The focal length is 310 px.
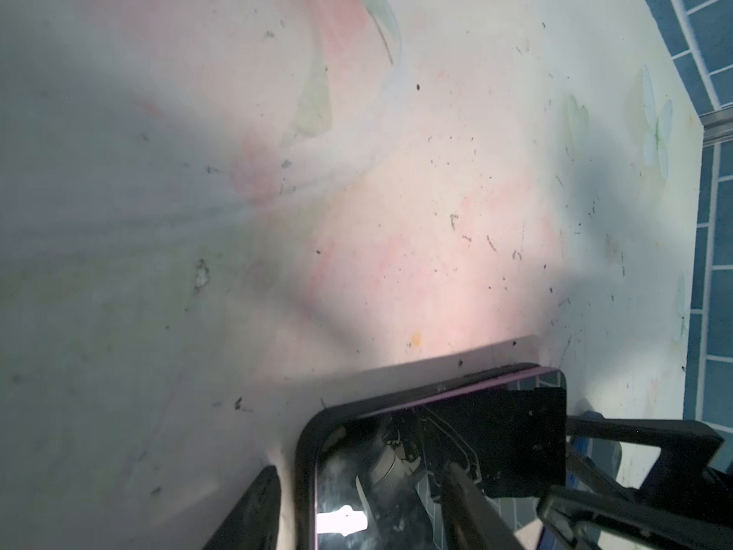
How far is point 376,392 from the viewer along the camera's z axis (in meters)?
0.117

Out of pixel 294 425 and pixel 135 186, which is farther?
pixel 294 425

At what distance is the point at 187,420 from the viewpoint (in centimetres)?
7.9

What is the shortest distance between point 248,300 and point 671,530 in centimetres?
15.6

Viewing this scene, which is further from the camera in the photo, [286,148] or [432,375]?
[432,375]

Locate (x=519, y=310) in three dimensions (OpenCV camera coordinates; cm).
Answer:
(8.7, 2.0, 17.7)

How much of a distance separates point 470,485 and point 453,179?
0.115 m

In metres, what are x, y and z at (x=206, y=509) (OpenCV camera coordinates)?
(-0.045, 0.062, 0.081)

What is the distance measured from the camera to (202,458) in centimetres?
8.1

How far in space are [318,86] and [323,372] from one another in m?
0.090

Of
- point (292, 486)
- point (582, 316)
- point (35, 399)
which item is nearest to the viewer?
point (35, 399)

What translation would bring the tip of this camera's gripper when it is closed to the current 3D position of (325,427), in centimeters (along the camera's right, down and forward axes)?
(-1.0, -1.3, 0.4)

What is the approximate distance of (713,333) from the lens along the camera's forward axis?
464 millimetres

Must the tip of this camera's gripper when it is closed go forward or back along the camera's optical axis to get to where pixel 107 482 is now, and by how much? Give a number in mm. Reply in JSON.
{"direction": "back", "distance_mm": 20}

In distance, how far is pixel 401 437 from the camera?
10.3 cm

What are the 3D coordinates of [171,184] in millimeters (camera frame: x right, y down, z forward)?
(-51, -22, 81)

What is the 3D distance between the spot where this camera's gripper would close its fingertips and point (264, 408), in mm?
35

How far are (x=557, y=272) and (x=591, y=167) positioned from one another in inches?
3.45

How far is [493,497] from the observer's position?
125mm

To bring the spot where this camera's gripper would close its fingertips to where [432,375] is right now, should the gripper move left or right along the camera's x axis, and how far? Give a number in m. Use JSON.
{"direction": "right", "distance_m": 0.033}

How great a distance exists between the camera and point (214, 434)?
8.3cm

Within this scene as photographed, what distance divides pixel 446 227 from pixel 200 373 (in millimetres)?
111

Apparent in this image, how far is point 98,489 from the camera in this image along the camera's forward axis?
0.068 meters

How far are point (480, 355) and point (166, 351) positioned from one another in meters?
0.137

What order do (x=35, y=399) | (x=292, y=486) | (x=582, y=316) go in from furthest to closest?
(x=582, y=316), (x=292, y=486), (x=35, y=399)

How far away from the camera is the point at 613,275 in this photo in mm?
263

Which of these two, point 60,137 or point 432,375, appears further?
point 432,375
